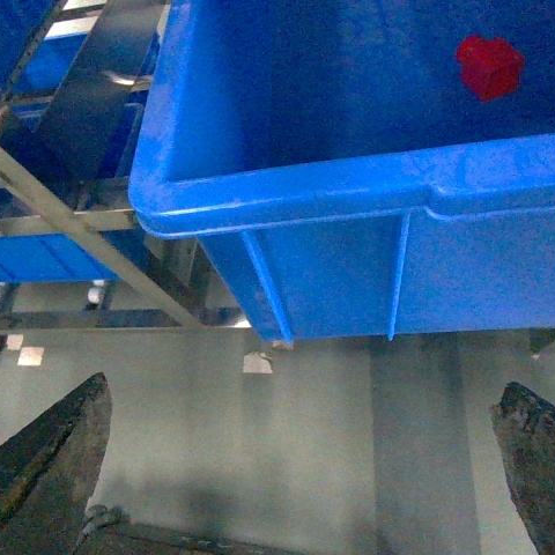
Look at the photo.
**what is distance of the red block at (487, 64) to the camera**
38.6 centimeters

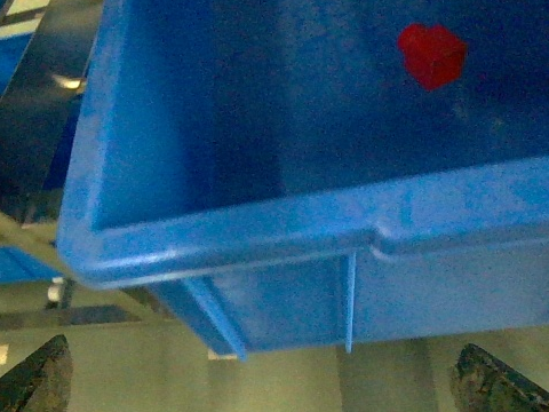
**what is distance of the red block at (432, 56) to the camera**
37.5 centimeters

